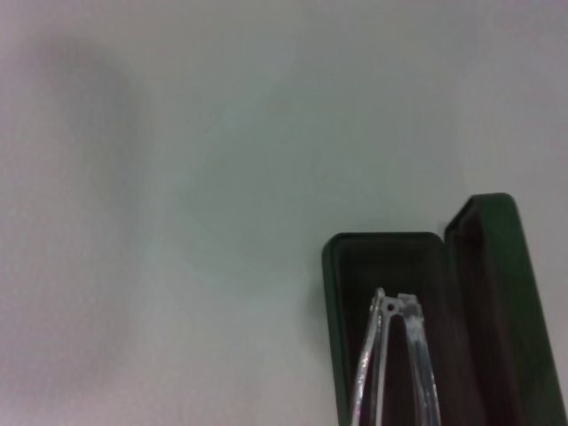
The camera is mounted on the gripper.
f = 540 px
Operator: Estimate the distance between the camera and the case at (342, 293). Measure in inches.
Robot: ~9.9 inches
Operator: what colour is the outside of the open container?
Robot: dark green
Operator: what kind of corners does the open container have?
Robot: rounded corners
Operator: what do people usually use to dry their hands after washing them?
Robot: a towel
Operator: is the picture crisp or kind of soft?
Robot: it's kind of soft and grainy.
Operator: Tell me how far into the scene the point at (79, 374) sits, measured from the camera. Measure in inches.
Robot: ~8.7 inches
